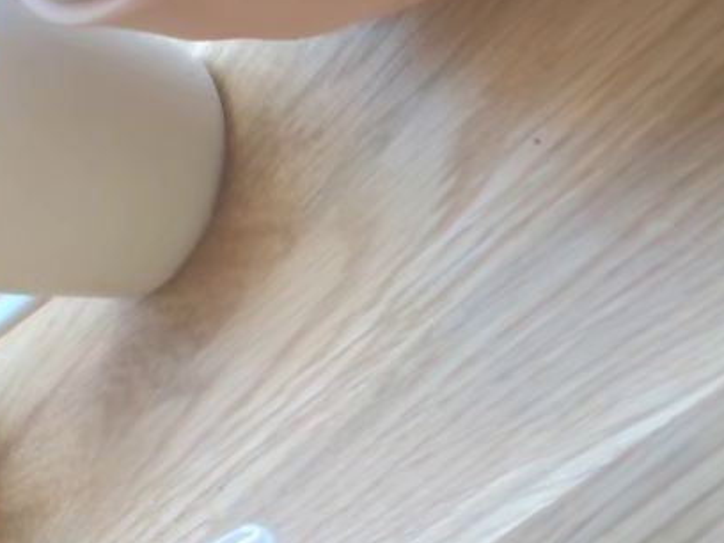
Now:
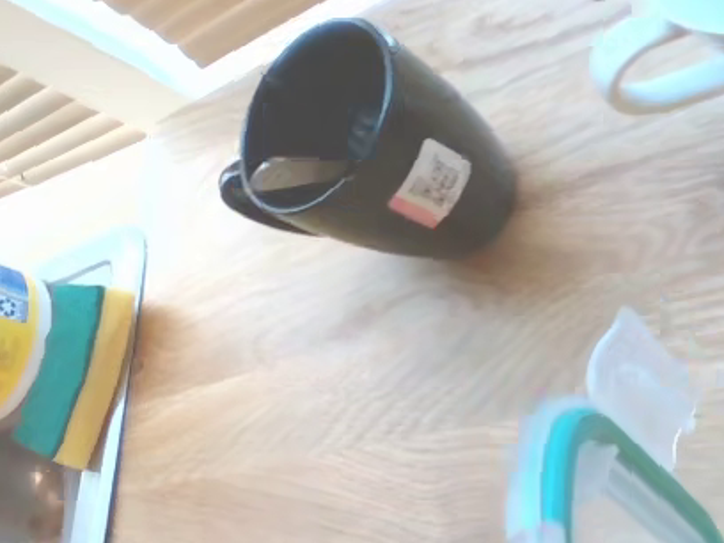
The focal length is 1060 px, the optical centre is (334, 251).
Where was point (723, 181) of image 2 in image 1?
[96, 396]
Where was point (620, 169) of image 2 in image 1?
[41, 407]
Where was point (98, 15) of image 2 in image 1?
out of view
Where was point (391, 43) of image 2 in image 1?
out of view
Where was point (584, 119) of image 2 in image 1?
[18, 364]
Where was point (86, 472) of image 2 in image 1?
out of view
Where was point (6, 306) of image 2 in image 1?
out of view
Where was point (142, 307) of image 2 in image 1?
out of view
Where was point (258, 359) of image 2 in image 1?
out of view
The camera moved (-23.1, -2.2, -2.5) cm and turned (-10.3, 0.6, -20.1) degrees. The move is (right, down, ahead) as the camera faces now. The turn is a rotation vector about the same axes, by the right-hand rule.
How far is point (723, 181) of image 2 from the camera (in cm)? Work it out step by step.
In image 1: (96, 396)
Lens distortion: small
With the camera's turn undone = (96, 396) rotated by (10.3, -0.6, 20.1) degrees = (83, 116)
Parallax in x = 83 - 723 = -640 px
Pixels from centre = 83 - 334 = -251 px
Depth = (focal length * move right - pixels from centre * move ahead) / parallax = (1060 * (-23.1) - (-251) * (-2.5)) / (-640) = (-24486 - 627.5) / (-640) = -25113.5 / (-640) = 39.2 cm
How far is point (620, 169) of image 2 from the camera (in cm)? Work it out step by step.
In image 1: (41, 407)
Lens distortion: small
With the camera's turn undone = (41, 407) rotated by (10.3, -0.6, 20.1) degrees = (27, 107)
Parallax in x = 27 - 620 = -593 px
Pixels from centre = 27 - 334 = -307 px
Depth = (focal length * move right - pixels from centre * move ahead) / parallax = (1060 * (-23.1) - (-307) * (-2.5)) / (-593) = (-24486 - 767.5) / (-593) = -25253.5 / (-593) = 42.6 cm
